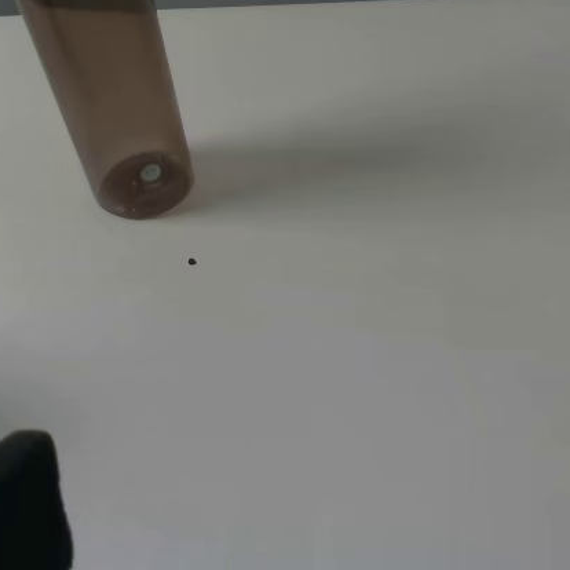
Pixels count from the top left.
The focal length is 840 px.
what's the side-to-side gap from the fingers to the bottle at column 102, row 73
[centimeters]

Left by 12.4 centimeters

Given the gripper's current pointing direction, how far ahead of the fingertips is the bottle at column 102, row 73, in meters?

Approximately 0.339 meters

